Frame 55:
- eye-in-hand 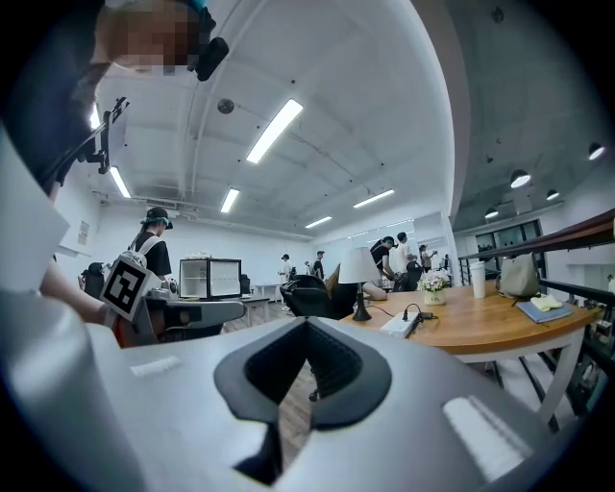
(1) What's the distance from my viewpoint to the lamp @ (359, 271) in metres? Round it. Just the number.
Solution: 0.6
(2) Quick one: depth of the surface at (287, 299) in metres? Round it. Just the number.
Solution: 1.0
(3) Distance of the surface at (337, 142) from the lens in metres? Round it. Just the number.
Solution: 2.8
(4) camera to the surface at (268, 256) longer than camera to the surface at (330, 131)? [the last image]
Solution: Yes
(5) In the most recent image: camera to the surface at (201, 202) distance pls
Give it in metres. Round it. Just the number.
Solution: 3.8
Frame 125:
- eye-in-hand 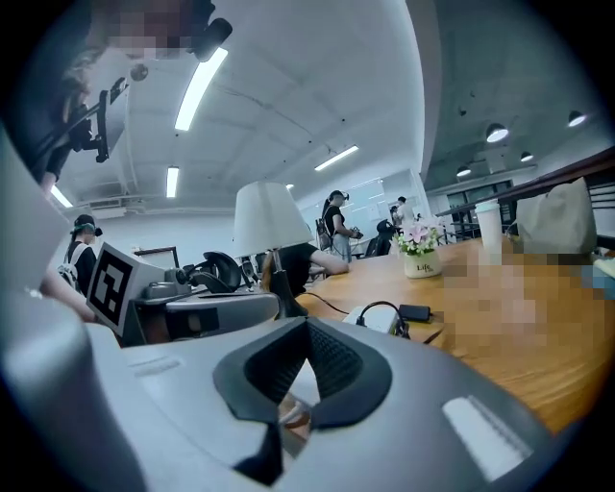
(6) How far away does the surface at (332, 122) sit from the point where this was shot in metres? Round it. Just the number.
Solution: 2.8
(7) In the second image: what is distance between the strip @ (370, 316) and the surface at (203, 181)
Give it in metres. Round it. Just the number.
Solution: 5.4
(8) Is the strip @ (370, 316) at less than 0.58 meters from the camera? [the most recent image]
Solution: Yes
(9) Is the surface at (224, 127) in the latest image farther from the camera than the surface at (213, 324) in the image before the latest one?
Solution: Yes
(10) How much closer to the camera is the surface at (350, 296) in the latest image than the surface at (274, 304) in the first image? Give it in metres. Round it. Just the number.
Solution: 4.3
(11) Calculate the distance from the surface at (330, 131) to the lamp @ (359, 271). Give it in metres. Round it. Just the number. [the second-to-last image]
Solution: 3.1
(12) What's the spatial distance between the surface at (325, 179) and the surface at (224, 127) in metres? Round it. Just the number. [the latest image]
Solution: 3.3
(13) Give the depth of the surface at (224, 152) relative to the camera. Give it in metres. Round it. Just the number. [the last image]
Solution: 3.0
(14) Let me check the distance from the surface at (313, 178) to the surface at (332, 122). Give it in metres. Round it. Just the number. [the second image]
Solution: 2.2
